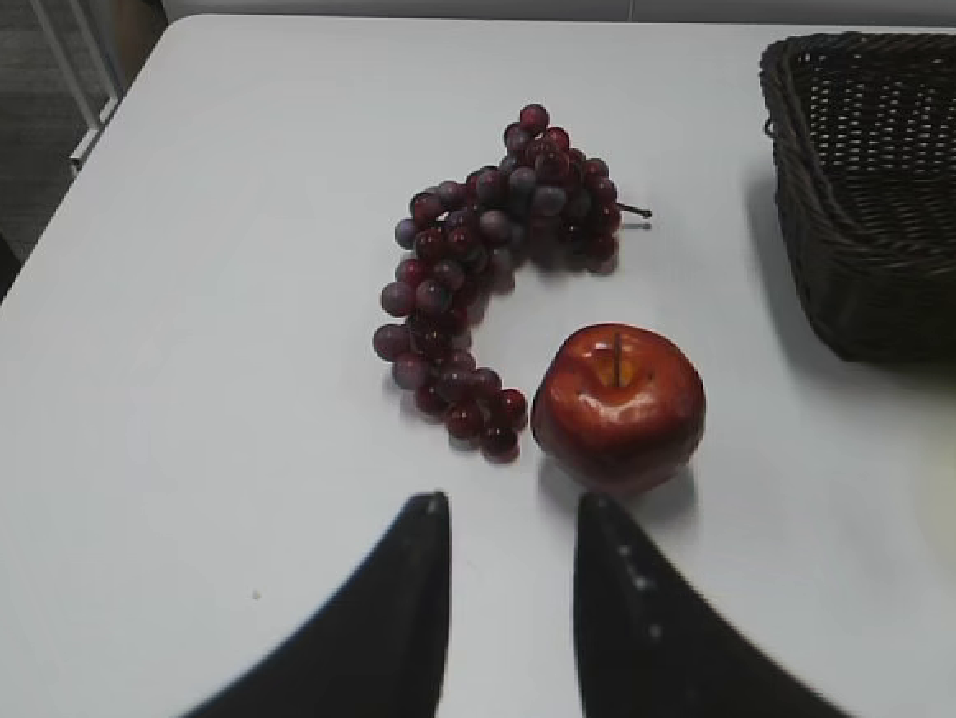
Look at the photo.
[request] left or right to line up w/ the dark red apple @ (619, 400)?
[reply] That's right.
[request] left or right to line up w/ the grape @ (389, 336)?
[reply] That's left.
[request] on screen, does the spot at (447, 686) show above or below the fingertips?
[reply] In the frame, the spot at (447, 686) is below the fingertips.
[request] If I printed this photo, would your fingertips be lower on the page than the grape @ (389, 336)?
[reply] Yes.
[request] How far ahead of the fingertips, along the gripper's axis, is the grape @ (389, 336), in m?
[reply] About 0.275 meters, forward only.
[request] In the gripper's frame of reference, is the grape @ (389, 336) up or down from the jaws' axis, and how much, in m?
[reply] It's 0.070 meters down.
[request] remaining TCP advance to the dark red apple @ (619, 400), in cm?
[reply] 19.5 centimeters in the pointing direction.
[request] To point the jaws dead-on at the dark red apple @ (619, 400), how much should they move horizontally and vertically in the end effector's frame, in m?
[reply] Go 0.047 meters right and 0.066 meters down.
